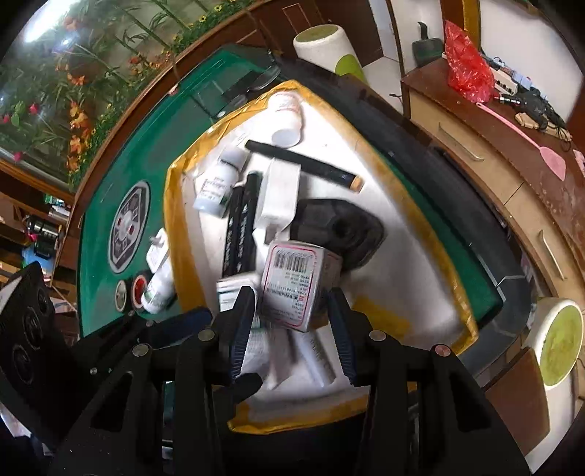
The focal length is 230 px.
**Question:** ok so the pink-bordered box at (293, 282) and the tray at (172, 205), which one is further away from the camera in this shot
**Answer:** the tray

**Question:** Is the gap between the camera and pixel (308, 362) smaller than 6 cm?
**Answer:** nope

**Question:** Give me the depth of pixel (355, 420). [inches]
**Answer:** 4.9 in

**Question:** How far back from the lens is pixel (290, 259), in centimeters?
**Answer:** 11.8 cm

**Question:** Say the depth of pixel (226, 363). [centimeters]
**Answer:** 6.8 cm

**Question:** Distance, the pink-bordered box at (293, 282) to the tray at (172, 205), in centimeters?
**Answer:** 17.7 cm

